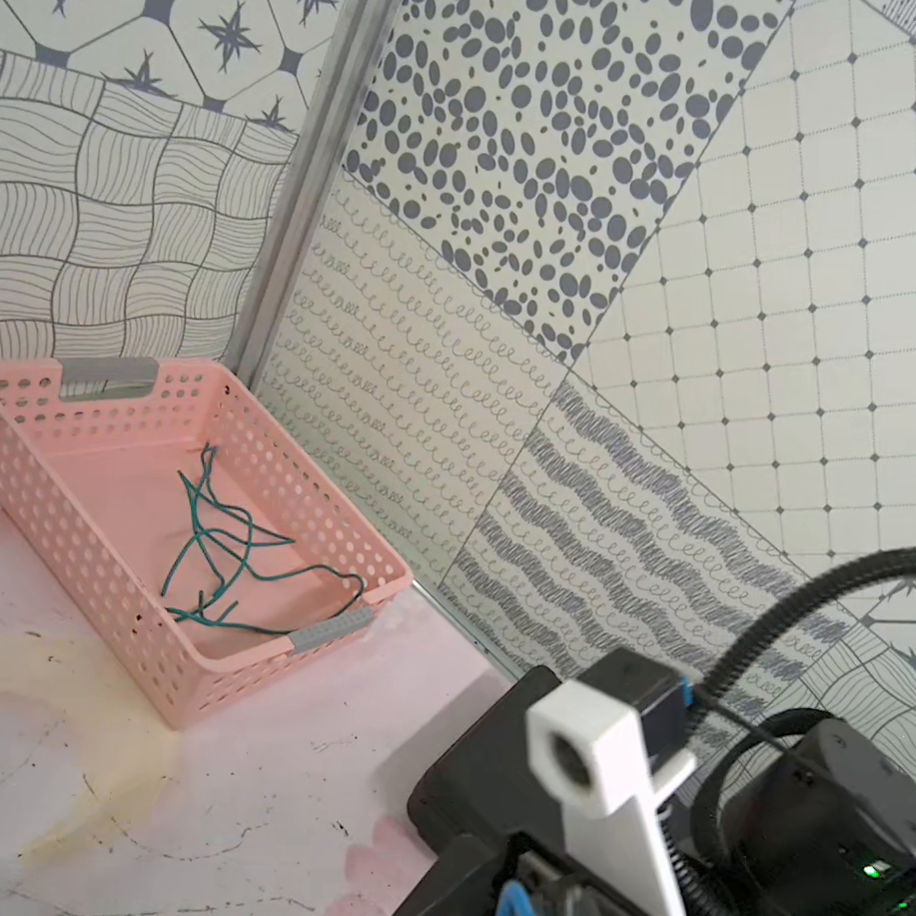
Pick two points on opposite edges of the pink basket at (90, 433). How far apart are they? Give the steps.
True span ≈ 22.5 cm
Opposite edges: (58, 580), (271, 416)
Span in pixels = √((271 − 58)² + (580 − 416)²) = 269 px
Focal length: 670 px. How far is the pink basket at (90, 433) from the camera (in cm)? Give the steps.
Depth = focal length × true span / span in pixels = 670 × 22.5 / 269 = 56.0 cm
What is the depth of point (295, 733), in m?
0.520
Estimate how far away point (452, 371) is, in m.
0.714
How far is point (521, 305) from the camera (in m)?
0.660
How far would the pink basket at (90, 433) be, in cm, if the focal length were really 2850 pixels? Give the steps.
Depth = focal length × true span / span in pixels = 2850 × 22.5 / 269 = 238.4 cm
